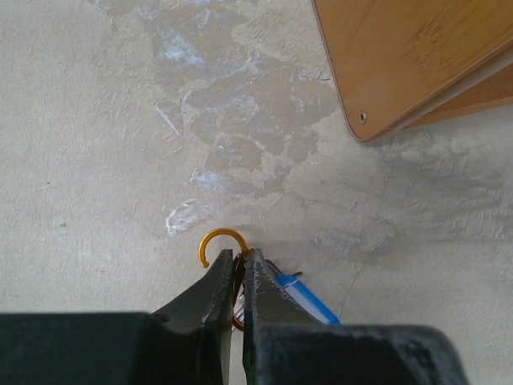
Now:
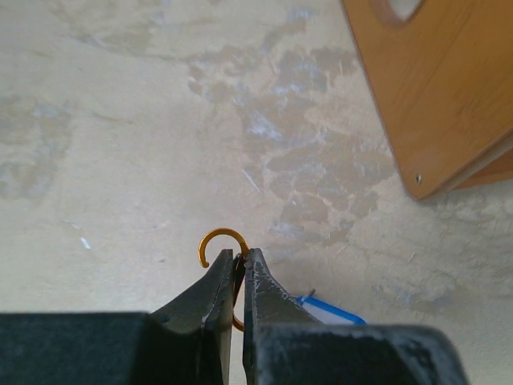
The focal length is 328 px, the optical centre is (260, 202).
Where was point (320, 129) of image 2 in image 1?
[251, 52]
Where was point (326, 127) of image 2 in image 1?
[258, 50]
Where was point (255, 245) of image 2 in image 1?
[177, 199]
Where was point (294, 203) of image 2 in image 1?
[221, 147]
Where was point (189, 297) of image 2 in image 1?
on the gripper
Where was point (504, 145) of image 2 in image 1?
[467, 81]
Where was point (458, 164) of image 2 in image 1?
[410, 102]
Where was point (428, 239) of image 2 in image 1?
[371, 184]
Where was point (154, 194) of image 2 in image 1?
[42, 141]
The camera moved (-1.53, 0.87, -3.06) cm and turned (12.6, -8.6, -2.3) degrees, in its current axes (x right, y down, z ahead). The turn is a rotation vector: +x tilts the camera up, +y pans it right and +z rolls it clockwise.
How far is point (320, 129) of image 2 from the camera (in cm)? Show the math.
Match in image 1: (251, 52)
Lens distortion: small
With the camera's turn undone = (251, 52) rotated by (-12.6, 8.6, 2.3) degrees = (304, 132)
Shift in x = 304 - 320 = -16 px
Pixels from centre = 304 - 260 = 44 px
Depth = (focal length * move right - pixels from centre * move ahead) / shift = (328 * (-1.53) - 44 * (-3.06)) / (-16) = (-501.84 - (-134.64)) / (-16) = -367.2 / (-16) = 22.9 cm
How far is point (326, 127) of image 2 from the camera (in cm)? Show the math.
Match in image 1: (258, 50)
Lens distortion: small
With the camera's turn undone = (258, 50) rotated by (-12.6, 8.6, 2.3) degrees = (310, 131)
Shift in x = 310 - 326 = -16 px
Pixels from centre = 310 - 260 = 50 px
Depth = (focal length * move right - pixels from centre * move ahead) / shift = (328 * (-1.53) - 50 * (-3.06)) / (-16) = (-501.84 - (-153)) / (-16) = -348.84 / (-16) = 21.8 cm
